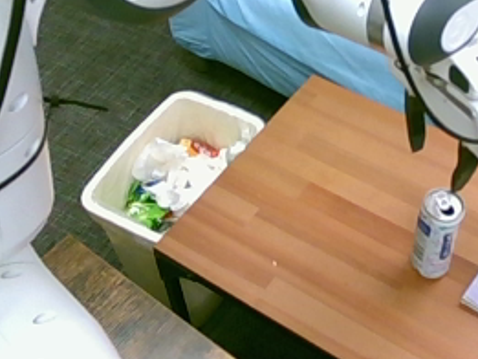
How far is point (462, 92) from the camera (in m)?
0.758
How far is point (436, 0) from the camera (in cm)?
63.9
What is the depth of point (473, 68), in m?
0.737
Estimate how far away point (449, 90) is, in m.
0.804
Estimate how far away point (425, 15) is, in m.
0.640
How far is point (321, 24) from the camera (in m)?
0.725
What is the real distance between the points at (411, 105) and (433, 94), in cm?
7.5
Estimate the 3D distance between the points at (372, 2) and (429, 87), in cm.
20.4
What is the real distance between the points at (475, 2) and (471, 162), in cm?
23.5
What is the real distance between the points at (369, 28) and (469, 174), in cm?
27.4
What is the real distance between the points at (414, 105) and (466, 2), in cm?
26.2
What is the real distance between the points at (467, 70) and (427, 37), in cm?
10.7
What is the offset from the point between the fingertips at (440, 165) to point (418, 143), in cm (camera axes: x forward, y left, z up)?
2.0, 2.4, 2.7
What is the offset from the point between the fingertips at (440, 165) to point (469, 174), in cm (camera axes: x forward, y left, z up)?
-5.3, -2.4, -0.8
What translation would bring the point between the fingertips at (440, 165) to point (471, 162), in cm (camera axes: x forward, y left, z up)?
-7.4, -2.1, 0.9
